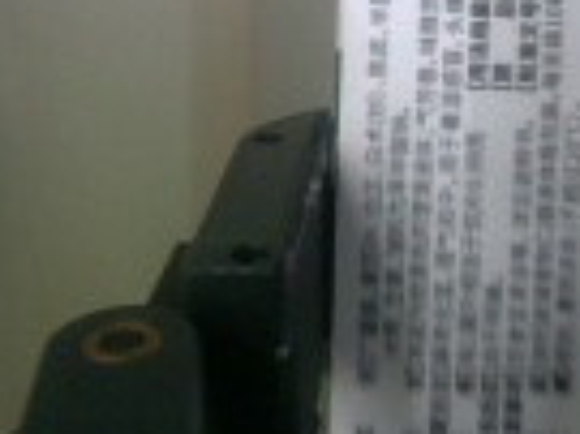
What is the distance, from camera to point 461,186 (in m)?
0.091

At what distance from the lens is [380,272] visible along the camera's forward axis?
93 millimetres

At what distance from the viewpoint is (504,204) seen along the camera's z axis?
0.091m

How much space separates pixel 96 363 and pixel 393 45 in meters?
0.041

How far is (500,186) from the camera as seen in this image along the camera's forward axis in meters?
0.090

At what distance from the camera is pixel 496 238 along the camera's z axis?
0.299 ft

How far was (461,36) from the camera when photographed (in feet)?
0.293

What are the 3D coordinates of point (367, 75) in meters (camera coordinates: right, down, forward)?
(0.008, -0.014, 0.091)

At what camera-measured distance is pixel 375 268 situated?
0.093 metres

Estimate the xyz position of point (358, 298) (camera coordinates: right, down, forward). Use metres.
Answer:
(0.007, 0.008, 0.094)

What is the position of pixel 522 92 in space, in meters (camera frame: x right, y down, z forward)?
(0.023, -0.012, 0.089)

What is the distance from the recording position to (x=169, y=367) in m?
0.071

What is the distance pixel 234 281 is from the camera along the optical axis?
0.076 meters
